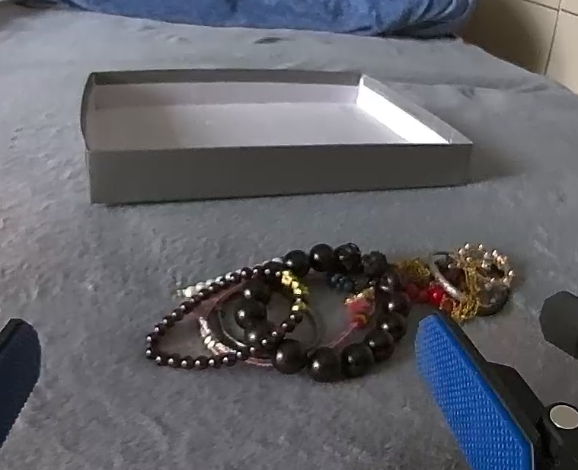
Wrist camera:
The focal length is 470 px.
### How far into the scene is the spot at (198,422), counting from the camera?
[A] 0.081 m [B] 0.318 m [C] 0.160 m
C

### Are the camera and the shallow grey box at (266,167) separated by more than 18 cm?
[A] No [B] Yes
B

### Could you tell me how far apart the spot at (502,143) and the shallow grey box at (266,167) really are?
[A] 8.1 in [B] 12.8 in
B

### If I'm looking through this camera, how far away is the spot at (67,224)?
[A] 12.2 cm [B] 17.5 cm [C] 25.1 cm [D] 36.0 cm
C

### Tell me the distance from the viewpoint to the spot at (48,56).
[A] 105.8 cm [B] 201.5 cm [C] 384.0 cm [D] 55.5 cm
D

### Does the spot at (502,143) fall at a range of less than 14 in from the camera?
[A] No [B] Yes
A

